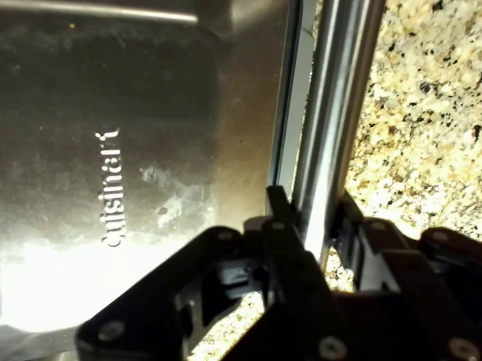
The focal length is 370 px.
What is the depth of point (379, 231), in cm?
12.5
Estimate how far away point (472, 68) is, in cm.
40.6
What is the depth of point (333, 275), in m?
0.511
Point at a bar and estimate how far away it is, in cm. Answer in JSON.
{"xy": [339, 100], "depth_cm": 13.1}
